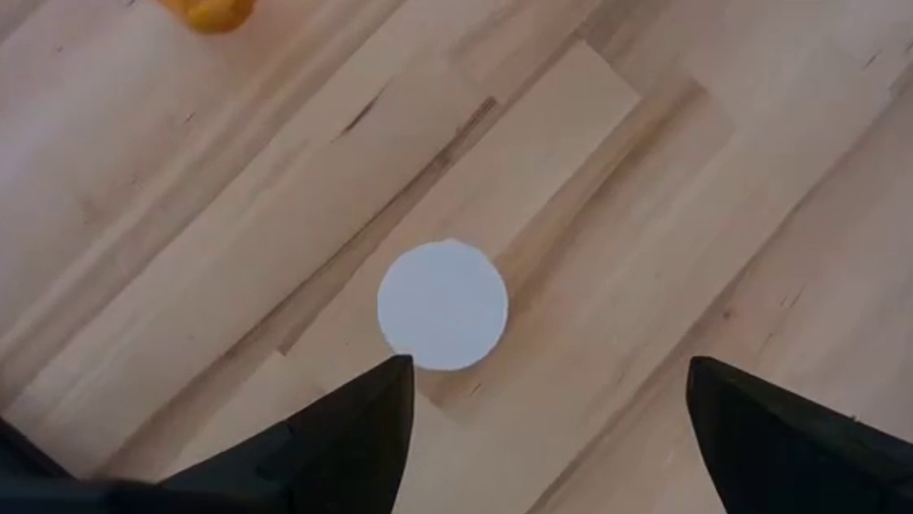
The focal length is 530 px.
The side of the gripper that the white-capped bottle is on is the left.
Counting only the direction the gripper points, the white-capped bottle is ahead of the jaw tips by 75 mm.
